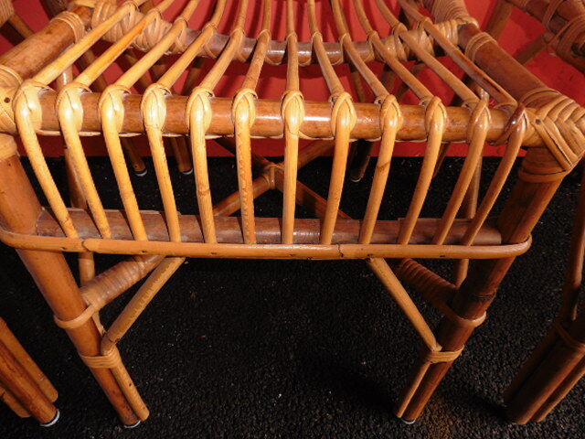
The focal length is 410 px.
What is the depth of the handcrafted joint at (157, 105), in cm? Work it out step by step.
Endpoints: (158, 83), (149, 129)
True size ~ 3.1 cm
Size in pixels = sqrt((158 - 149)**2 + (129 - 83)**2) = 47 px
Distance = focal length * true size / size in pixels = 410 * 3.1 / 47 = 27.0 cm
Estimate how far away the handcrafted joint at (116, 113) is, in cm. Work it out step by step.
Endpoints: (114, 84), (104, 134)
True size ~ 3.4 cm
Size in pixels = sqrt((114 - 104)**2 + (134 - 84)**2) = 51 px
Distance = focal length * true size / size in pixels = 410 * 3.4 / 51 = 27.3 cm
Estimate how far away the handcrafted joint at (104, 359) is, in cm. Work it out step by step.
Endpoints: (85, 364), (120, 355)
True size ~ 4.2 cm
Size in pixels = sqrt((120 - 85)**2 + (364 - 355)**2) = 36 px
Distance = focal length * true size / size in pixels = 410 * 4.2 / 36 = 47.8 cm
